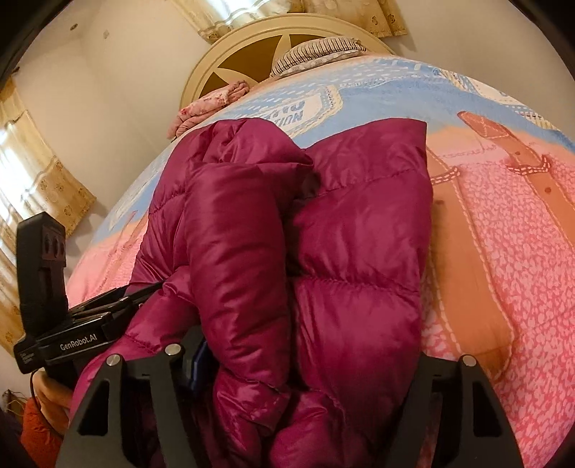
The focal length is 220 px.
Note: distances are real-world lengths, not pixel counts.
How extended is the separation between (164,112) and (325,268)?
2290 millimetres

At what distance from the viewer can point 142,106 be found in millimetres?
1477

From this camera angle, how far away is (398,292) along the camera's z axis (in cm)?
7.0

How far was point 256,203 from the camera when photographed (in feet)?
0.291

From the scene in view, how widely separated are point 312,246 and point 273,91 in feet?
3.127

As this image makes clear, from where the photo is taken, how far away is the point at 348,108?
0.312 meters

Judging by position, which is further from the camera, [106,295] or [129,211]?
[129,211]

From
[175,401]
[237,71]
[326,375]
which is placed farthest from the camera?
[237,71]

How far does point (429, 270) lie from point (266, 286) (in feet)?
0.297

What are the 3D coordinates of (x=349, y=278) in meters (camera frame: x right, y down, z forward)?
(0.023, 0.012, 0.084)

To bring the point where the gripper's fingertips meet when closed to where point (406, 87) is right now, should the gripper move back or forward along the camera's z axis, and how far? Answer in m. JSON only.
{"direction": "forward", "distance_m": 0.161}

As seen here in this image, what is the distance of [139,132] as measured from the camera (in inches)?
66.63

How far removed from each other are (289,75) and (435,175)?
1.329m

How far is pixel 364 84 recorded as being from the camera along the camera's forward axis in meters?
0.381

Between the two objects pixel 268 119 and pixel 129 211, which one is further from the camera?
pixel 129 211

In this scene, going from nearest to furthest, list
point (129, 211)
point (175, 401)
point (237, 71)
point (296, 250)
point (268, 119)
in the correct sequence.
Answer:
point (175, 401) → point (296, 250) → point (268, 119) → point (129, 211) → point (237, 71)

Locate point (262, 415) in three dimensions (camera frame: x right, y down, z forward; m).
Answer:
(-0.010, 0.060, 0.063)

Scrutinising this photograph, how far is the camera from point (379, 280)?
0.075 metres

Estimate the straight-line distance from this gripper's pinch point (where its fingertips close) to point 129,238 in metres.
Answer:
0.411

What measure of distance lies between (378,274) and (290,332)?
0.041 meters

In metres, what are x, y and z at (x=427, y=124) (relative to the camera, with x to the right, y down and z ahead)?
(0.163, -0.147, 0.197)

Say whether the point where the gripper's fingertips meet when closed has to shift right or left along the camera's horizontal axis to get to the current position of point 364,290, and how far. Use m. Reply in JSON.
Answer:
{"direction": "right", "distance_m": 0.026}

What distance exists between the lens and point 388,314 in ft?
0.219

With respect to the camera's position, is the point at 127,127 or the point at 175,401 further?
the point at 127,127

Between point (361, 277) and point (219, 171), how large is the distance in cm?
7.1

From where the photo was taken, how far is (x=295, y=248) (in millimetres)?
103

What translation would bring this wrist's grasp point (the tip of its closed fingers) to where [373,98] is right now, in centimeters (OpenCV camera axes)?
(14.4, -29.8, 17.3)
